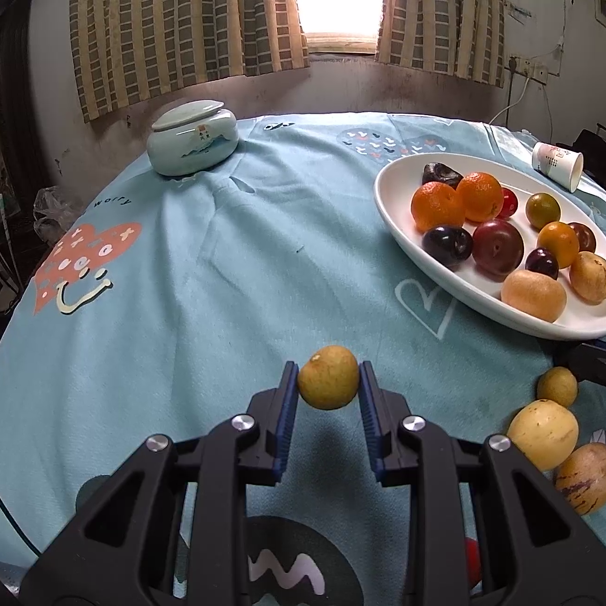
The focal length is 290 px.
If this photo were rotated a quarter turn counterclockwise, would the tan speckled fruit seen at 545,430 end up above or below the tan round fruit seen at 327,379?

above

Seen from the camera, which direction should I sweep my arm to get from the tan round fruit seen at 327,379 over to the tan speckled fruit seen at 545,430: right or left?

right

